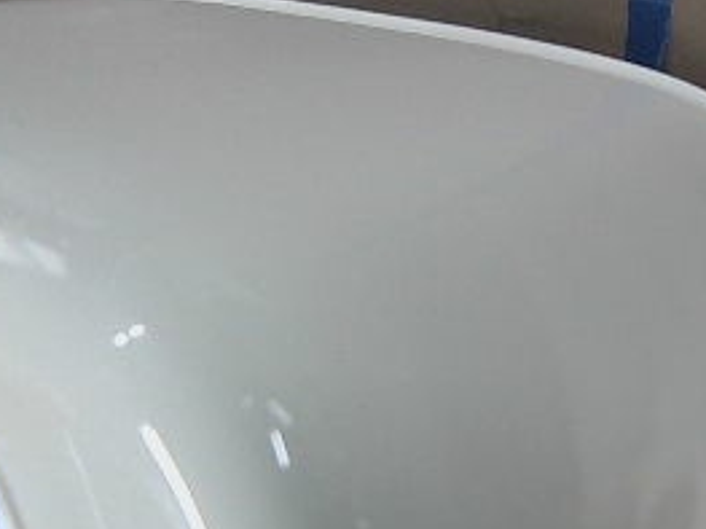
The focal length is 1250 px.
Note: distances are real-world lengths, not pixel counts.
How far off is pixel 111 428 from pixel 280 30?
0.142 m

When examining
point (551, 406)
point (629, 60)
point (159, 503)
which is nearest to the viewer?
point (159, 503)

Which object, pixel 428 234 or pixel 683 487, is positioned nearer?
pixel 428 234

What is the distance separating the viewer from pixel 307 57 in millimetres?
228

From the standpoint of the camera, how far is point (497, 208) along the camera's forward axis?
16.6cm

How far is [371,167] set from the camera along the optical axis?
0.545 feet

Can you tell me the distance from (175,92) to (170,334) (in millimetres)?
71

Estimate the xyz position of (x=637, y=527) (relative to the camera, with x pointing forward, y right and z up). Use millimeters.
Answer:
(168, 39, -36)

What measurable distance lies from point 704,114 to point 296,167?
0.090 m

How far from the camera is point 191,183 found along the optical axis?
0.505 feet

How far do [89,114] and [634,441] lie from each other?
8.7cm

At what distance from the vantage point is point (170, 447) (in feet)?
0.428

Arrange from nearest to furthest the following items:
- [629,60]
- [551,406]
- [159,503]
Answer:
[159,503]
[551,406]
[629,60]

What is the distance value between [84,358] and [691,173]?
0.107m

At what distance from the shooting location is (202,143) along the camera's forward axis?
168mm

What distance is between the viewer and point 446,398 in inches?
5.65

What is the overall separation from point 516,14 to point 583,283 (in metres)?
0.122

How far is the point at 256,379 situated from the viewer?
13.3 cm

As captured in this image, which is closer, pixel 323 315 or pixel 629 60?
pixel 323 315

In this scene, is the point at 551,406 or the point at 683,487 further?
the point at 683,487

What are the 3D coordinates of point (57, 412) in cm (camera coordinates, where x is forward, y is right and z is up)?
(13.5, -3.0, -1.5)

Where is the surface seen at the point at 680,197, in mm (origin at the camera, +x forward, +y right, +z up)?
(192, 51, 11)

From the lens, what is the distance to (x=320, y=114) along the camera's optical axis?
0.187 m
